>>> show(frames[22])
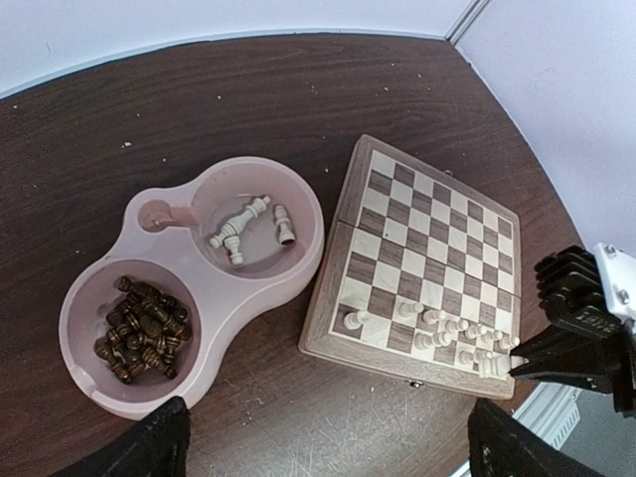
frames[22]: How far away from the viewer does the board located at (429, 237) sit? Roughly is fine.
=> 40 cm.
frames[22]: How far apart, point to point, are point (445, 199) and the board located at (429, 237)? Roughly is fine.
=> 7 cm.
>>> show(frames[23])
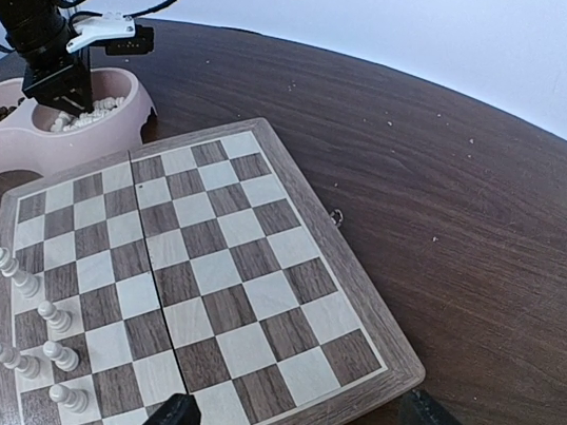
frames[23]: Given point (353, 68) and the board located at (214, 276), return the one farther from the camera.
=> Point (353, 68).
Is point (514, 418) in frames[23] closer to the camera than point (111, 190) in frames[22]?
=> Yes.
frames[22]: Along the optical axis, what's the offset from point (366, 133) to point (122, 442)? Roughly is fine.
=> -40 cm.
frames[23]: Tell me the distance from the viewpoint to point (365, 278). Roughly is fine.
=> 25 cm.
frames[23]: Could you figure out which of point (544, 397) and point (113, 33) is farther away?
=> Point (113, 33).
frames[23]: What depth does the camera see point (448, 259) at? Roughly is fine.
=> 29 cm.
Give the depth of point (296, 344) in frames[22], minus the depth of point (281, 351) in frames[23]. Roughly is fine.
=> 12 cm.
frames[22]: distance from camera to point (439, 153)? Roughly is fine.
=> 50 cm.
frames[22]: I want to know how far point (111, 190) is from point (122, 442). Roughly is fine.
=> 34 cm.
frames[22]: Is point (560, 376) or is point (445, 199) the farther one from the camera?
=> Point (445, 199).
